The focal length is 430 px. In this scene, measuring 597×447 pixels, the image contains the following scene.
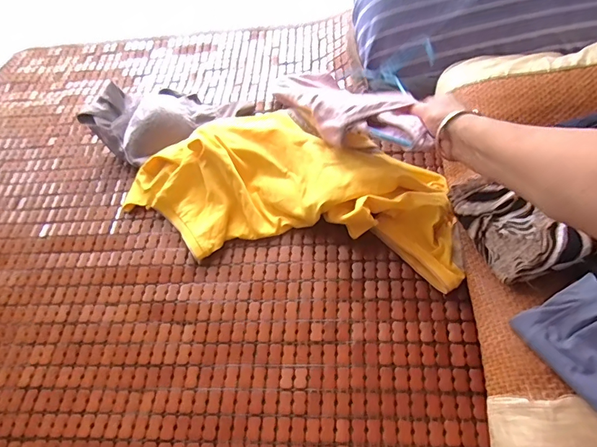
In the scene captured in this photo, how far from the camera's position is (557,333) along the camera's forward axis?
0.457m

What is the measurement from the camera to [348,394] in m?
0.527

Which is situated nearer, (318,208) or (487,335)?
(487,335)

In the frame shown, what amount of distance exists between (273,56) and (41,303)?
0.633m

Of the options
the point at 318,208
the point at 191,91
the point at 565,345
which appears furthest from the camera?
the point at 191,91

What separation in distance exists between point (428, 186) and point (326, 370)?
296 millimetres

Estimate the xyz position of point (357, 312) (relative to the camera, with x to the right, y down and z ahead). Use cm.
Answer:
(8.0, 12.0, 58.3)

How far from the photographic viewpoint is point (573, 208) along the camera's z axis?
36.1 cm

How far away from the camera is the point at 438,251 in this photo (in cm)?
59.4

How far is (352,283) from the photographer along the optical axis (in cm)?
60.6

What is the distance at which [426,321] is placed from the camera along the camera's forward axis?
0.567 metres

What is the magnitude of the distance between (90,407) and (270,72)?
2.187ft

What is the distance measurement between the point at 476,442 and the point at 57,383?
0.527 metres

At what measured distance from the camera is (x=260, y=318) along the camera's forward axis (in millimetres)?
591

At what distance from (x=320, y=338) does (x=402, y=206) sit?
0.210 metres

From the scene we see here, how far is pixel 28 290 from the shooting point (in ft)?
2.152

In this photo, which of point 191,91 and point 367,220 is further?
point 191,91

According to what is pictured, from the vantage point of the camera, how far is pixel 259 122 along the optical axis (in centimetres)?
71.2

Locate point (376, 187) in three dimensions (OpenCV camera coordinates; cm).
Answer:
(11.0, -5.0, 60.5)

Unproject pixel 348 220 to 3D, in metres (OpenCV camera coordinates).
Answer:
(0.071, -0.004, 0.609)

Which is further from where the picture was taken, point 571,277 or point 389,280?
point 389,280

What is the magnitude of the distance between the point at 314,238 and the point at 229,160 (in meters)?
0.178

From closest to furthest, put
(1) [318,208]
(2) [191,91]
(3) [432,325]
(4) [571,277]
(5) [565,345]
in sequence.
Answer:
(5) [565,345], (4) [571,277], (3) [432,325], (1) [318,208], (2) [191,91]
